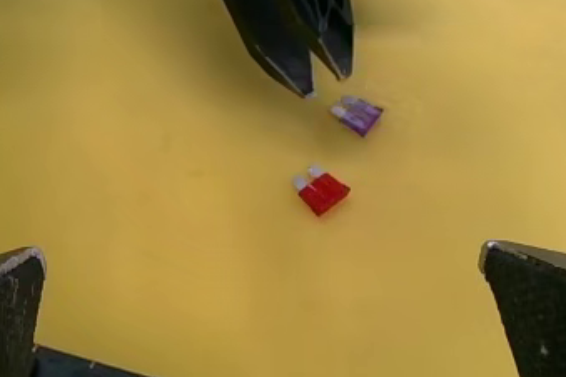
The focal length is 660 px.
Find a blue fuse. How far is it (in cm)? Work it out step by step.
Pixel: (358, 112)
Endpoints: (339, 100), (374, 124)
Apparent size = sqrt((374 - 339)^2 + (124 - 100)^2) = 42 px
True size: about 1.8 cm
Distance from the camera = focal length * true size / apparent size = 660 * 1.8 / 42 = 28.3 cm
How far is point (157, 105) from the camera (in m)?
0.268
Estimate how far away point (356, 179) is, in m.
0.271
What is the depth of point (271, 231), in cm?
24.9
